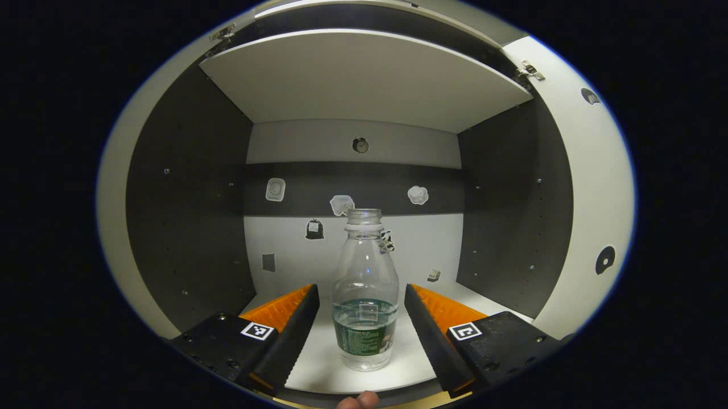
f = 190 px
please estimate depth for the spot at pixel x=494, y=129
I need it in m. Leave out the unit.
Answer: 0.261
please estimate depth for the spot at pixel x=351, y=253
I need it in m. Leave out the unit.
Answer: 0.151
please estimate depth for the spot at pixel x=350, y=322
I need it in m. Leave out the unit.
Answer: 0.125
please estimate depth for the spot at pixel x=340, y=207
I need it in m. Leave out the unit.
Answer: 0.338
